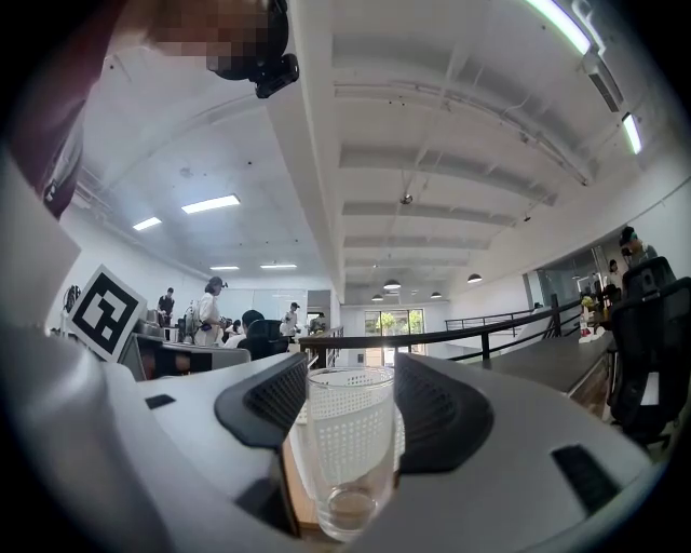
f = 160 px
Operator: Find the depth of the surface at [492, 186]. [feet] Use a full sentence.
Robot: From the lens, the surface at [492, 186] is about 7.9 feet away.
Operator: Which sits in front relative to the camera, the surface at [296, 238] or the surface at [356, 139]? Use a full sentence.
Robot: Depth-wise, of the surface at [296, 238] and the surface at [356, 139], the nearer is the surface at [356, 139].
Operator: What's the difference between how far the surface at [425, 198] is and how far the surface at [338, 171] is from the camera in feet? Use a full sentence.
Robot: The additional distance from the camera to the surface at [425, 198], beyond the surface at [338, 171], is 3.1 feet.
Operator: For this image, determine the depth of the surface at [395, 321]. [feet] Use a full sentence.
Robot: From where the picture was taken, the surface at [395, 321] is about 21.7 feet away.
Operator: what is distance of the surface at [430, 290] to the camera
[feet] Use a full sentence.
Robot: Measured from the camera, the surface at [430, 290] is 22.5 feet away.
